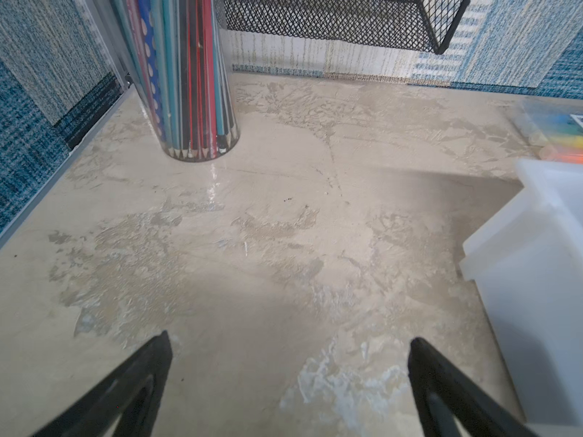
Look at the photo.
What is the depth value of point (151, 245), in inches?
About 7.6 in from the camera.

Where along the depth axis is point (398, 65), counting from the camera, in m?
0.374 m.

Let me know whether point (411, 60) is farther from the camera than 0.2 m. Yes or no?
Yes

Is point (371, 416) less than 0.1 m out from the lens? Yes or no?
No

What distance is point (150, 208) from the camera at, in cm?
The depth is 21.4 cm.

